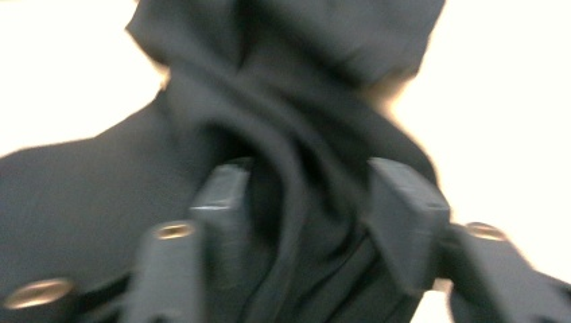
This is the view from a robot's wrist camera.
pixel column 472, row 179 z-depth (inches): 6.3
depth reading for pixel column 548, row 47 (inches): 8.1
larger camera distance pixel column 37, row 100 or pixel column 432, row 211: pixel column 37, row 100
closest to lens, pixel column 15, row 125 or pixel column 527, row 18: pixel column 15, row 125
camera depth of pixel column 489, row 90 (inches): 7.5
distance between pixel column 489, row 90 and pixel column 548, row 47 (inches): 2.6
